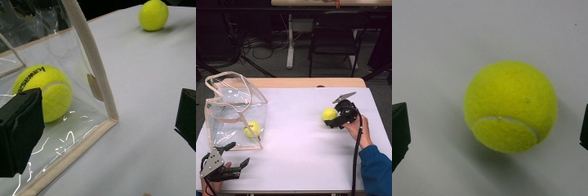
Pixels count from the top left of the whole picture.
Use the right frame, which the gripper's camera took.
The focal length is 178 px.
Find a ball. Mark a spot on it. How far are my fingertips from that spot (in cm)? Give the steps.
Where the fingertips would meet: pixel (494, 108), depth ≈ 11.2 cm
Ball: pixel (511, 106), depth ≈ 9.9 cm
Forward = object depth − fingertip depth = 9.9 − 11.2 = -1.3 cm
Right of the fingertips ≈ 0.9 cm
Down from the fingertips ≈ -0.2 cm
Distance = √(forward² + right² + down²) = √((-1.3)² + 0.9² + (-0.2)²) = 1.6 cm
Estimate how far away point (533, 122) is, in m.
0.10
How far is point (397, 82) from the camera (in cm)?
17.5
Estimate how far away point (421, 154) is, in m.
0.15
